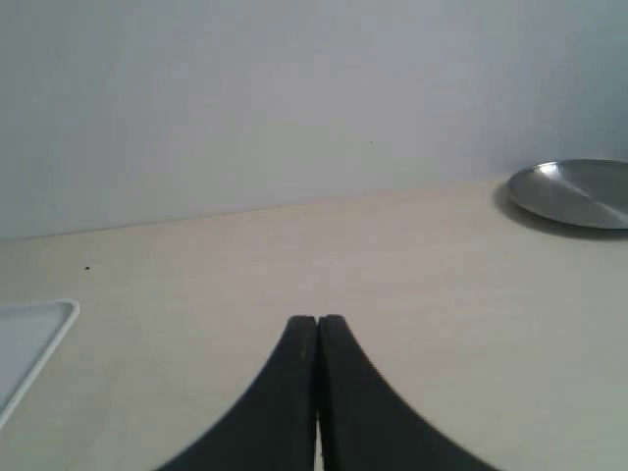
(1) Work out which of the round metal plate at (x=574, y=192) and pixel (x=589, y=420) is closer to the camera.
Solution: pixel (x=589, y=420)
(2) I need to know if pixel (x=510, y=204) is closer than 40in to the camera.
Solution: yes
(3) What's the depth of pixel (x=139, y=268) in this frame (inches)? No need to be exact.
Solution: 23in
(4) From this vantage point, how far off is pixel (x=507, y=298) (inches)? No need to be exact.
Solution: 18in
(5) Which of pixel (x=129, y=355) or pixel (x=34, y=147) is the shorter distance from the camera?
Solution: pixel (x=129, y=355)
